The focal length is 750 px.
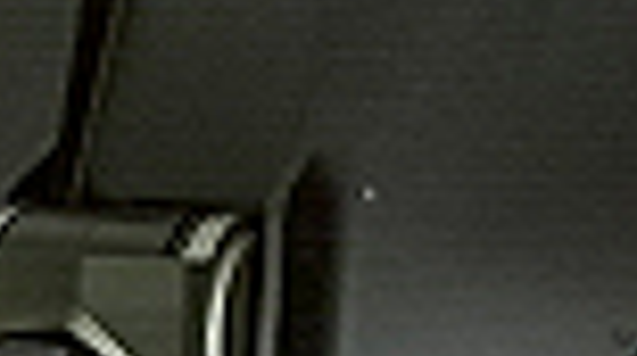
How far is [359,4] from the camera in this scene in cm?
47.5

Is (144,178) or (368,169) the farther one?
(144,178)

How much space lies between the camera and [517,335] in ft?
1.388

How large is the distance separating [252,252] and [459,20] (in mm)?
184

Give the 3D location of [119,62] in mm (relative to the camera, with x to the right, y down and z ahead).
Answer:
(-158, -93, 585)

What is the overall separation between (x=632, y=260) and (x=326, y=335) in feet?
0.540

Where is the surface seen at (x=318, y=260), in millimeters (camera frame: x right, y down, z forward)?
(-1, 49, 446)

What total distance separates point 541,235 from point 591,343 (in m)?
0.061

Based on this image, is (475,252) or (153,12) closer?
(475,252)

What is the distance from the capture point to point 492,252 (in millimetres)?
434

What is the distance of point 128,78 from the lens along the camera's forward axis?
576 millimetres

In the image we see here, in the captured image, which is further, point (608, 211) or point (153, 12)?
point (153, 12)

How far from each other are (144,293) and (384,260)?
0.156 m

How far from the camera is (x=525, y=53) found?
449 mm

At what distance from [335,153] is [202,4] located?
0.192m

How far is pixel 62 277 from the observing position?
0.297m

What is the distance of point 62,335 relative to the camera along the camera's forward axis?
1.023 feet

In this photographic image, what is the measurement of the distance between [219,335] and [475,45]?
22.3 centimetres

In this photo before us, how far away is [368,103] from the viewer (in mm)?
461

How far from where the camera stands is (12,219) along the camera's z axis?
0.441 meters

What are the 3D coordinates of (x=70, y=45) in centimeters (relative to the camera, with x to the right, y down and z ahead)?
(-19.0, -10.2, 55.7)
